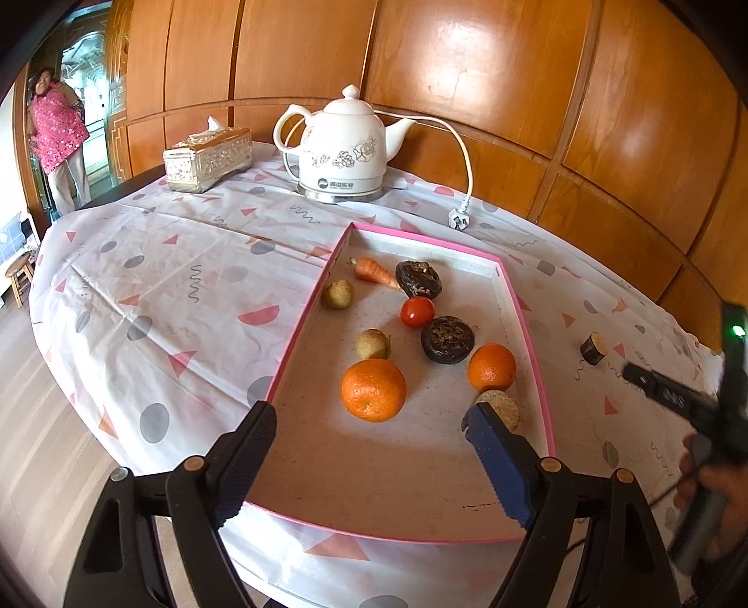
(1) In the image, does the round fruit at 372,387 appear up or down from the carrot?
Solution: Down.
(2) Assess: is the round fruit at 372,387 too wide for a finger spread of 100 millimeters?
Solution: No.
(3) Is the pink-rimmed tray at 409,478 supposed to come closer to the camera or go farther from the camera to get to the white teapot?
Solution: Farther.
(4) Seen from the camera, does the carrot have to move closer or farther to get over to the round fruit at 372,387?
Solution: Closer.
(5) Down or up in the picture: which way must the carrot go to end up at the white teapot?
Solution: Up.
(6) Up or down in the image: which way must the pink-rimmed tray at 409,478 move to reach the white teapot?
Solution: Up.
